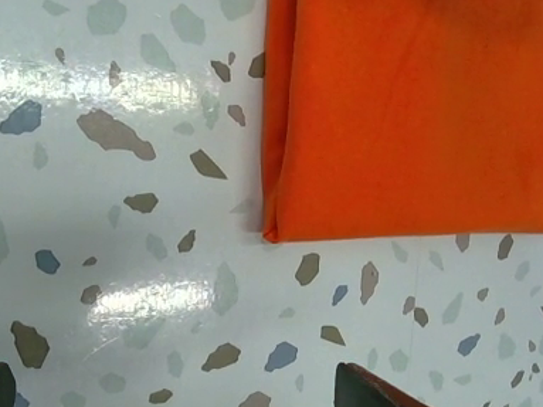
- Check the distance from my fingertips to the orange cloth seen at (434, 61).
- roughly 19.4 centimetres
